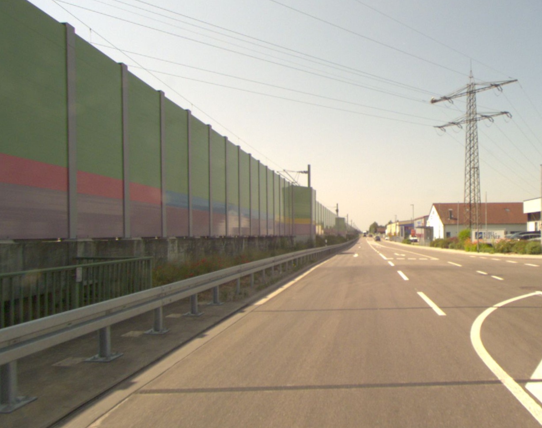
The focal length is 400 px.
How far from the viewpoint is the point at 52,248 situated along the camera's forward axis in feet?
31.4

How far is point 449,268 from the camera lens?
1542 centimetres

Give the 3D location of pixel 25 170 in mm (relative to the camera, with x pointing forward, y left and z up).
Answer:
(8876, 4404, 778)

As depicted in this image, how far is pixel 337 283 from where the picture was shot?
43.8 ft

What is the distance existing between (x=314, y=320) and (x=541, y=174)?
26066 millimetres

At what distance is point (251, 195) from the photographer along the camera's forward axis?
76.9 ft

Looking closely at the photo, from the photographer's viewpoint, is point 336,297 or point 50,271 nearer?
point 50,271

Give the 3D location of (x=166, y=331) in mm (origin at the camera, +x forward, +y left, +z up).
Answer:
(7398, 1686, -2027)

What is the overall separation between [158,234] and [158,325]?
279 inches

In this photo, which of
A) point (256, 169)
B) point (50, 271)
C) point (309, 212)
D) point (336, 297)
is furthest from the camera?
point (309, 212)

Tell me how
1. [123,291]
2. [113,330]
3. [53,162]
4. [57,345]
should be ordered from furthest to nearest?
1. [53,162]
2. [123,291]
3. [113,330]
4. [57,345]

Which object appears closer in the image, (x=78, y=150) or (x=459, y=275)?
(x=78, y=150)

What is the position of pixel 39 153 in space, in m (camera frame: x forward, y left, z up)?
(9.19, 4.32, 1.14)

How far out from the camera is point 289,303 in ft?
32.3

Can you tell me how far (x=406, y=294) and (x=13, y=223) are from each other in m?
8.09

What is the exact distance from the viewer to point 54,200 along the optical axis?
9.53 meters

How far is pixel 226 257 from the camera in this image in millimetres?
16469

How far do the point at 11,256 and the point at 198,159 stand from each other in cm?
918

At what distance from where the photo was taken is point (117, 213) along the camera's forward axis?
11519 millimetres

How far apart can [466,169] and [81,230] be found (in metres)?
68.1

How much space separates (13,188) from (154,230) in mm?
5045

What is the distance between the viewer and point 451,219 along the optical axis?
236 ft

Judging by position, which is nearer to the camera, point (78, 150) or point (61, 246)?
point (61, 246)
